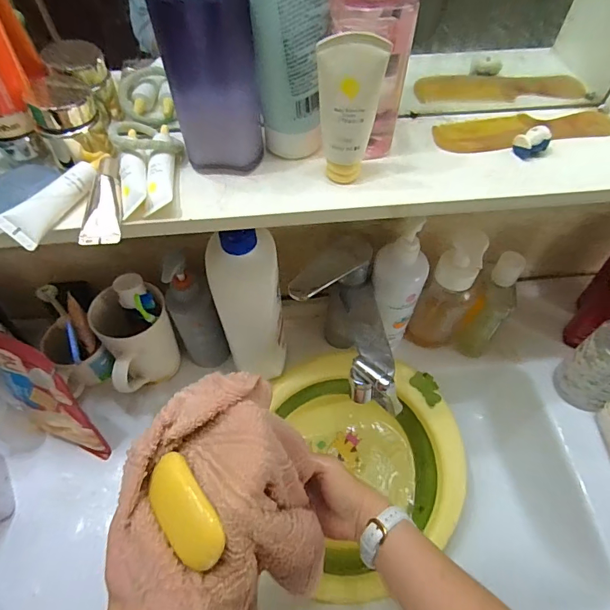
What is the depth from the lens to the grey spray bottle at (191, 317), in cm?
50.5
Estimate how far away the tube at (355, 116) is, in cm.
29.3
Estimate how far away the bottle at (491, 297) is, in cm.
54.2
